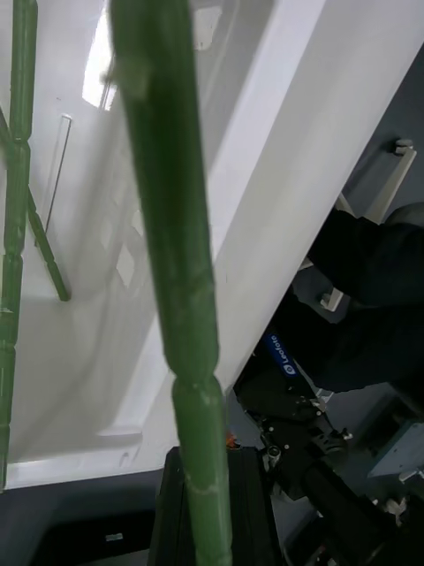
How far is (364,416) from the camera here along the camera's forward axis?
2.42 metres

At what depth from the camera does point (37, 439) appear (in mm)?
149

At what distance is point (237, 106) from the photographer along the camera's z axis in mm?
108

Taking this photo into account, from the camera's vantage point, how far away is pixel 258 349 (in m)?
0.41

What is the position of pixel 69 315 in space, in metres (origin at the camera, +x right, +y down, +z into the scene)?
(-0.087, 0.020, 0.219)

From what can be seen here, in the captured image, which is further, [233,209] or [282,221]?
[282,221]

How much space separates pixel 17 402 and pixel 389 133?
4.713 ft

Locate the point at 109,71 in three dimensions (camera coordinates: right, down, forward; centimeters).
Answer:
(-4.9, -10.7, 17.2)

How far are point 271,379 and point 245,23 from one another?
318 millimetres

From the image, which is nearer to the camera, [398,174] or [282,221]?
[282,221]

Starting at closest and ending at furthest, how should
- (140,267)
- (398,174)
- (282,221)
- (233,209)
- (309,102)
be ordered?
1. (233,209)
2. (140,267)
3. (309,102)
4. (282,221)
5. (398,174)

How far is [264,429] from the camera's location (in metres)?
0.33

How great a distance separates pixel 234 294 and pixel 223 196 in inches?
7.51

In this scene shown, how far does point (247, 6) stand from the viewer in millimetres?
106

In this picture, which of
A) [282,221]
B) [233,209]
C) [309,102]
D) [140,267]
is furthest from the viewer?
[282,221]

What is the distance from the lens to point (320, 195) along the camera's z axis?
0.29 m

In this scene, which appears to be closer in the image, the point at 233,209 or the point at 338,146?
the point at 233,209

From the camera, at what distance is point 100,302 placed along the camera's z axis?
189mm

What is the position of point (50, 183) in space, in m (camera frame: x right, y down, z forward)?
(-0.086, -0.055, 0.189)

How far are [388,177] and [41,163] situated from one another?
56.62 inches

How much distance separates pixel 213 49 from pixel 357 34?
0.17 metres

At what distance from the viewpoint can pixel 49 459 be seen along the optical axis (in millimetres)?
144

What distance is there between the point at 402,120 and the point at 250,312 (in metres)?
1.27
